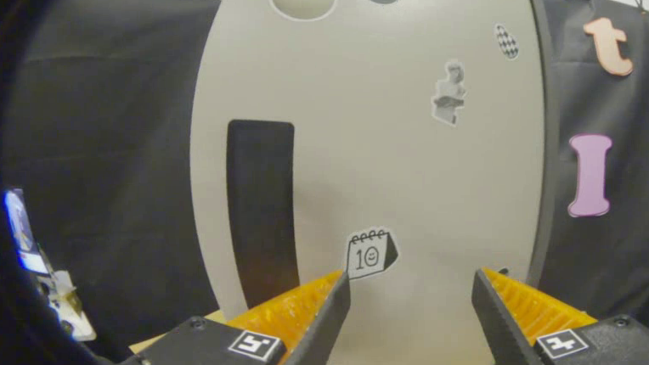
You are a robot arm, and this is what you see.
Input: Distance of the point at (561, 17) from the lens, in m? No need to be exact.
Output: 0.54
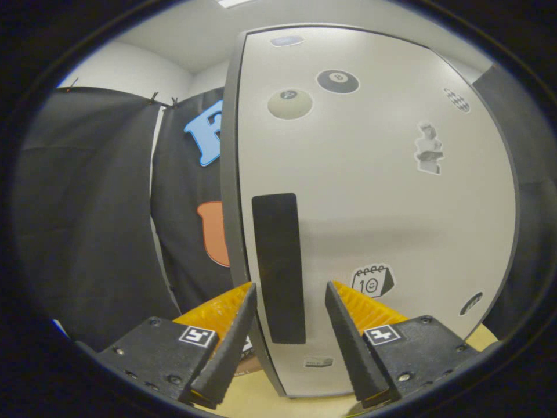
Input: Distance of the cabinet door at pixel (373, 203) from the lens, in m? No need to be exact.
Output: 0.15
